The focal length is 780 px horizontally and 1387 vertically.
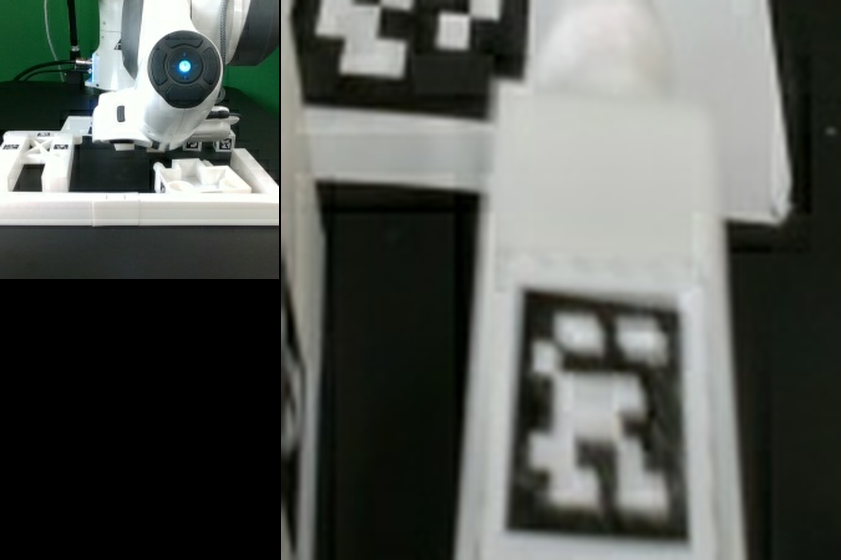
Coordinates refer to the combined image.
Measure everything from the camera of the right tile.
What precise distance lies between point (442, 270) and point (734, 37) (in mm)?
68

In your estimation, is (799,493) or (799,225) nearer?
(799,493)

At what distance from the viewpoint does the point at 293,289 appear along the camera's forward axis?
10.6cm

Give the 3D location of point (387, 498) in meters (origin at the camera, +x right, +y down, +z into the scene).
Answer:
(-0.026, 0.018, 0.116)

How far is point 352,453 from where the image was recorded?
0.390ft

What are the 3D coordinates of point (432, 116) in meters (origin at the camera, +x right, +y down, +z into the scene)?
(-0.024, -0.017, 0.148)

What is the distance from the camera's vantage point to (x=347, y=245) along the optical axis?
0.444 feet

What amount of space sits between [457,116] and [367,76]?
0.02 m

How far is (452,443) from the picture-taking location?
12.1cm

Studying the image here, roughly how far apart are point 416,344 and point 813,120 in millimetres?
80

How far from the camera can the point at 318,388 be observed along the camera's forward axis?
0.397ft

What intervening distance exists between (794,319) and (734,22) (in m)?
0.04

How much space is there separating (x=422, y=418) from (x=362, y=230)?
0.085ft

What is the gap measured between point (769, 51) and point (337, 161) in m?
0.09

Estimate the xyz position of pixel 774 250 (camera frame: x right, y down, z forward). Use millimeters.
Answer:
(38, -3, 140)

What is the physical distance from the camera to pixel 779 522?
11.9 cm

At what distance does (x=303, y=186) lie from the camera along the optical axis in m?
0.12

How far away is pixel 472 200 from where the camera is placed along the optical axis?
0.14 m

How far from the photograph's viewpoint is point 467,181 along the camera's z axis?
0.467ft
